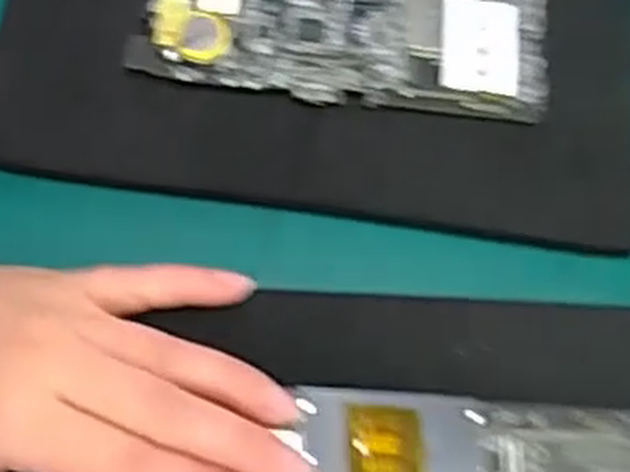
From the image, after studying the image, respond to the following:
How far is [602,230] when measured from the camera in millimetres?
373

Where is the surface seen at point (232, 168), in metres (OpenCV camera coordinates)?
(-0.031, -0.025, 0.357)

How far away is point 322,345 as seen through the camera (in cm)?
31.8

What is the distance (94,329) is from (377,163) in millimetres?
130

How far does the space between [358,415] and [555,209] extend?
115 millimetres

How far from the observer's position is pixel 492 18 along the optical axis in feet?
1.256

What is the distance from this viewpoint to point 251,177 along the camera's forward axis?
0.358m

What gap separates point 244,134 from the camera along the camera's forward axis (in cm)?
35.9

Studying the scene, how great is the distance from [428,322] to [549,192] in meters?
0.076

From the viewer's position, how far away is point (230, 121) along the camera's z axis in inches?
14.16

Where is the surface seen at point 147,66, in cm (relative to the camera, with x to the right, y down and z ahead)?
(-6.4, -6.5, 36.0)

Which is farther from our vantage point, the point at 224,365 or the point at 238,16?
the point at 238,16

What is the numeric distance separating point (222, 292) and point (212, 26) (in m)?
0.112

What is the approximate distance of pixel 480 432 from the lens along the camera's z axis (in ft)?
1.052

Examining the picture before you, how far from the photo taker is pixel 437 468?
0.314 metres

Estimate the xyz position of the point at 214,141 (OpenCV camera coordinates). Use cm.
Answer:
(-3.8, -3.6, 35.7)

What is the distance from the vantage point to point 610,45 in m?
0.394

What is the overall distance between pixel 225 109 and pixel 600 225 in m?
0.143

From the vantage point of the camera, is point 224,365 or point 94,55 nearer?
point 224,365

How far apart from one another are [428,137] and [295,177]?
5.3 cm
